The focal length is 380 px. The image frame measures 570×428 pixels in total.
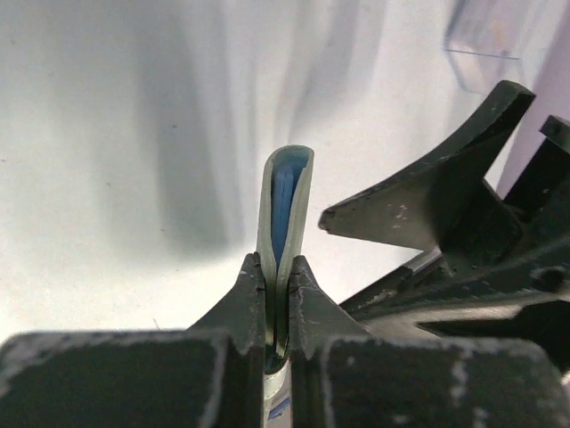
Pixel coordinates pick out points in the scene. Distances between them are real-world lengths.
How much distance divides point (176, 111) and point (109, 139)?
3.1cm

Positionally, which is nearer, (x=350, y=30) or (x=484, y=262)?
(x=484, y=262)

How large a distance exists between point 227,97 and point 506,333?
6.03 inches

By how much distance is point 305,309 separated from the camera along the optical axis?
0.297 feet

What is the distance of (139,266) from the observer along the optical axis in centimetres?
17.9

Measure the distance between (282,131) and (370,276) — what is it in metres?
0.233

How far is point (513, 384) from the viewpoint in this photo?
0.031m

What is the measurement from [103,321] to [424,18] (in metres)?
0.297

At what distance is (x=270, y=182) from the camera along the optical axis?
0.461ft

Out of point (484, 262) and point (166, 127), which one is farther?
point (484, 262)

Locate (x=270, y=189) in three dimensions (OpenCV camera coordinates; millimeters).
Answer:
(-5, -9, 139)

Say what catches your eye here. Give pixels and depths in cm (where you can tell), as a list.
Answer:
- card holder (286, 192): 13.8 cm
- clear plastic case (492, 45)

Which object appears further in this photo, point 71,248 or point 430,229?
point 430,229

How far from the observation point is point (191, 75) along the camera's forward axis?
0.533 feet

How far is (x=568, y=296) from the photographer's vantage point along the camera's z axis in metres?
0.119

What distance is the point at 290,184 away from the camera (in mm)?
140

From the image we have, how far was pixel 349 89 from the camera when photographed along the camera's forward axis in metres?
0.252

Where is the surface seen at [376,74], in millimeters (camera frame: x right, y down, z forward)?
(64, -98, 268)
